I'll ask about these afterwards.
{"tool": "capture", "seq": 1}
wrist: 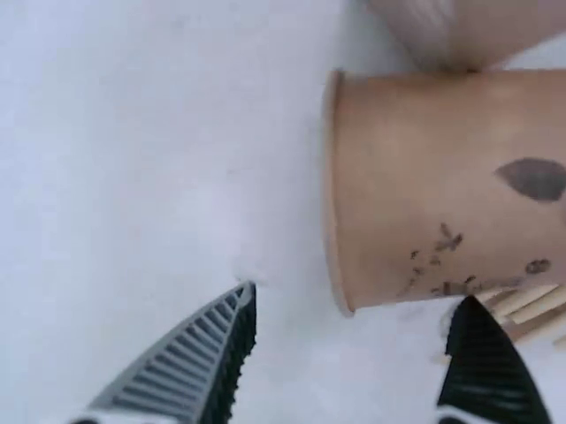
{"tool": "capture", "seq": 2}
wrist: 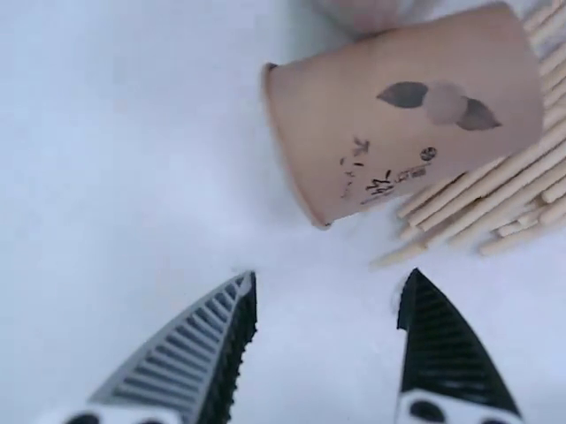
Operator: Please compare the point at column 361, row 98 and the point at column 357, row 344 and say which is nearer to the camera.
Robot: the point at column 361, row 98
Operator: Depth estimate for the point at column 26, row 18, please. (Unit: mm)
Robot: 238 mm
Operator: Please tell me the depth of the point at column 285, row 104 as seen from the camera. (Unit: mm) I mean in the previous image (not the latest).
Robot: 175 mm
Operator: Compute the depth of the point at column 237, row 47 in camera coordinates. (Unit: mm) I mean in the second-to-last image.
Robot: 172 mm
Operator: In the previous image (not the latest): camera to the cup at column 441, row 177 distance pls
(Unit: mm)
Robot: 94 mm
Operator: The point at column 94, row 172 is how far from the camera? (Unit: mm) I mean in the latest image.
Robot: 264 mm
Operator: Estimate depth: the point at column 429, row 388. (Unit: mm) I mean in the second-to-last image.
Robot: 194 mm
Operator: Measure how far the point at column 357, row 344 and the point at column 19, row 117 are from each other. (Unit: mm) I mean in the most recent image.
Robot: 260 mm
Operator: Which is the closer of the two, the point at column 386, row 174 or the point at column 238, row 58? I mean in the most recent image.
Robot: the point at column 386, row 174
